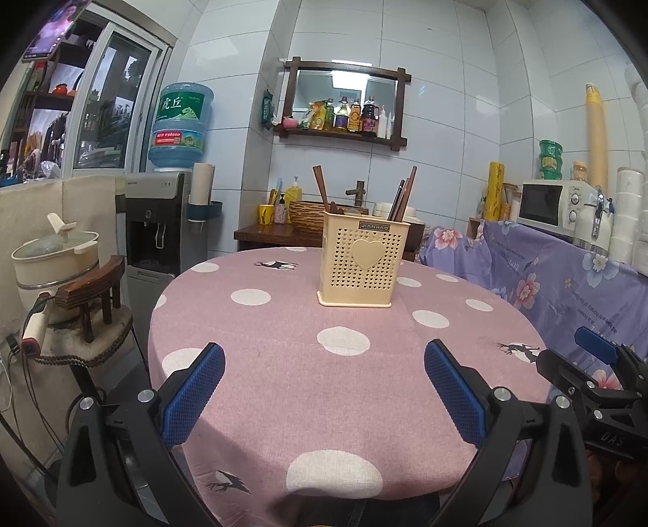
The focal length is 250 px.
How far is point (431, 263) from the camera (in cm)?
97.1
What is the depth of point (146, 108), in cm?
76.2
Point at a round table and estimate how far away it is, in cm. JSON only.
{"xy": [284, 365], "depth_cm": 25.9}
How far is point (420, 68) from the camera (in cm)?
110.8
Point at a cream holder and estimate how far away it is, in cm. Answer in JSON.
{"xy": [357, 260], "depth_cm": 40.1}
